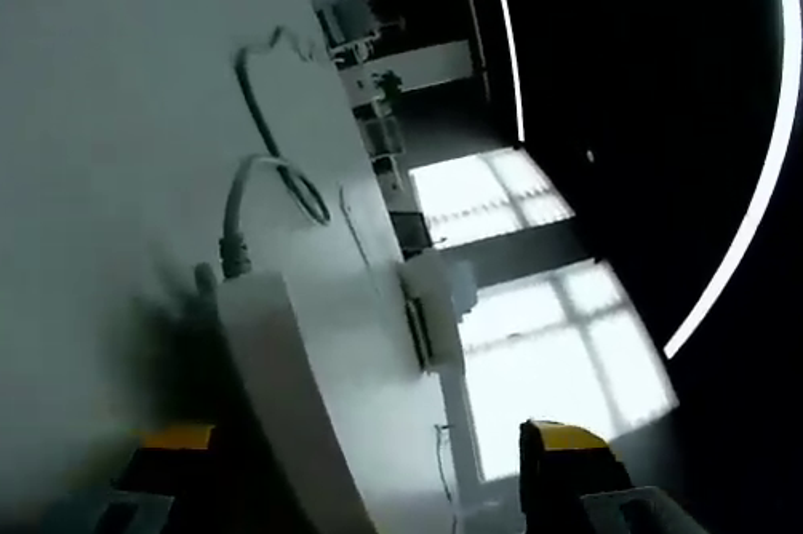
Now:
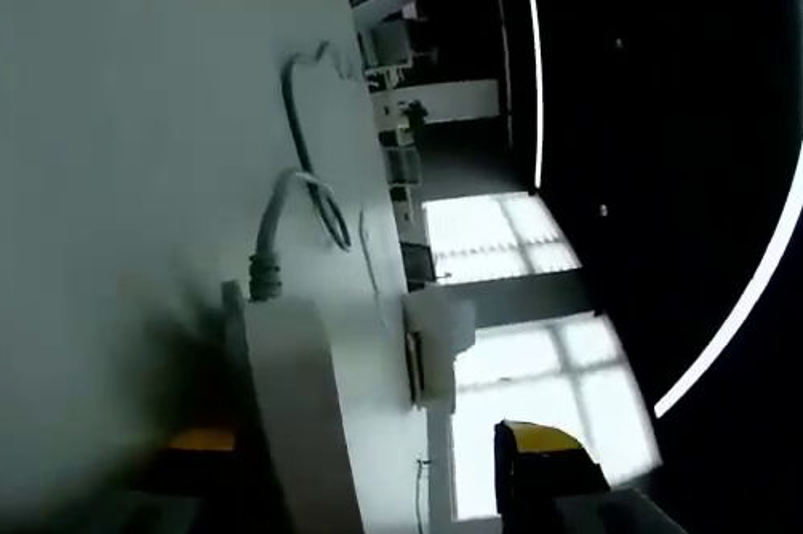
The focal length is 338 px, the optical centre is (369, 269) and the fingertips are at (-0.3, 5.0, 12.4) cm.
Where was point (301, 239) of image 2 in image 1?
[276, 220]
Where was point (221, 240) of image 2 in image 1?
[192, 224]
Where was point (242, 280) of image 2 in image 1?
[214, 262]
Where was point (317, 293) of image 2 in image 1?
[298, 270]
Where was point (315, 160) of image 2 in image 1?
[282, 143]
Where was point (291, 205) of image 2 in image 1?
[258, 188]
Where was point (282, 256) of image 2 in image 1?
[248, 236]
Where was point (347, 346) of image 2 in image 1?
[341, 320]
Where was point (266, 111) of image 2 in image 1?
[225, 100]
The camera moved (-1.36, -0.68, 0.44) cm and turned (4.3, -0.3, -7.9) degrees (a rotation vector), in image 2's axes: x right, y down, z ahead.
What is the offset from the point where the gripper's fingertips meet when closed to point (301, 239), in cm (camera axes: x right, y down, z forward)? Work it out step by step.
Same point in image 1: (276, 220)
Lens distortion: too large to triangulate
Depth by eye ≈ 24.2 cm
Right of the camera = (x - centre x) * depth / focal length = (301 - 369) * 24.2 / 338 = -4.9 cm
Down from the camera = (y - centre y) * depth / focal length = (239 - 269) * 24.2 / 338 = -2.1 cm
From the fingertips = (right, down, depth) - fingertips = (-4.9, -2.1, 24.2) - (-0.3, 5.0, 12.4) = (-4.6, -7.1, 11.8) cm
Would closing now pinch that exact spot? no
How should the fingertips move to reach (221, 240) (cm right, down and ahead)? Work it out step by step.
Same point in image 1: (192, 224)
Lens distortion: too large to triangulate
Depth by eye ≈ 13.7 cm
Right of the camera ≈ -6.5 cm
Down from the camera ≈ -1.3 cm
From the fingertips = (right, down, depth) - fingertips = (-6.5, -1.3, 13.7) - (-0.3, 5.0, 12.4) = (-6.2, -6.3, 1.3) cm
Would closing now pinch that exact spot? no
